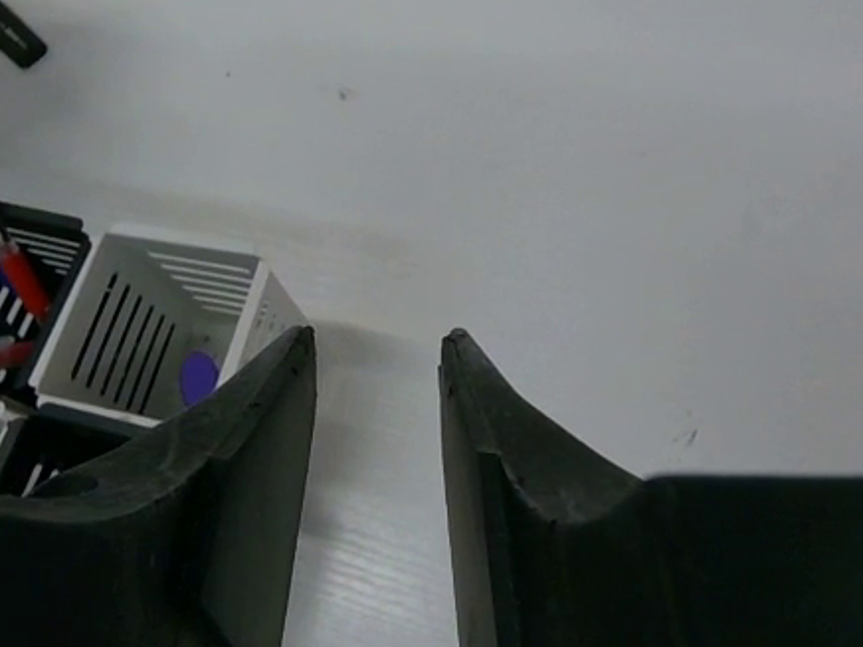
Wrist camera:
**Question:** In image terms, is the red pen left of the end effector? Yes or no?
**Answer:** Yes

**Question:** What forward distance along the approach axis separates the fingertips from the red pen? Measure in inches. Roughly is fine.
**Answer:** 6 inches

